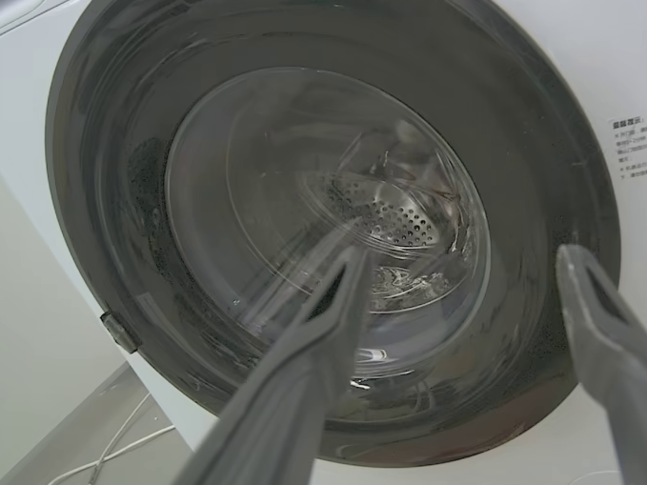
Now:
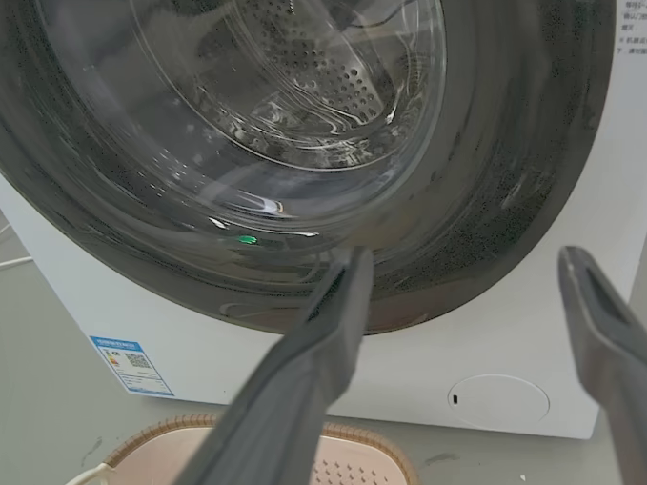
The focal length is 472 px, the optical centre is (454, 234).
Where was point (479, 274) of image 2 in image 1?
[557, 382]
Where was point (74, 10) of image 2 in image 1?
[203, 241]
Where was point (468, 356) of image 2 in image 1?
[569, 457]
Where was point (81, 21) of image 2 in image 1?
[209, 247]
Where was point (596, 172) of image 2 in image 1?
[635, 272]
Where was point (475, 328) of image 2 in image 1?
[568, 429]
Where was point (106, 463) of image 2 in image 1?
out of view
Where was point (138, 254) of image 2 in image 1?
hidden
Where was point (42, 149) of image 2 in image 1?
[190, 348]
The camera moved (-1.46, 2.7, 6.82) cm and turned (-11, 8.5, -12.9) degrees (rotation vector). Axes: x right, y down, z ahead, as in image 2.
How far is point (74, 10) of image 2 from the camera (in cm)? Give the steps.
Match in image 1: (203, 241)
Lens distortion: too large to triangulate
Depth by eye ≈ 34.7 cm
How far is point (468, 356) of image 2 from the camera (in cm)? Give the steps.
Match in image 1: (569, 457)
Lens distortion: small
Without the rotation = (569, 457) rotated by (11, -8.5, 12.9) degrees = (454, 362)
Shift in x = 454 - 468 = -14 px
Pixels from centre = 454 - 454 = 0 px
Depth = (focal length · move right - pixels from centre · move ahead) / shift = (472 · (-1.46) - 0 · 6.82) / (-14) = (-689.12 - 0) / (-14) = -689.12 / (-14) = 49.2 cm
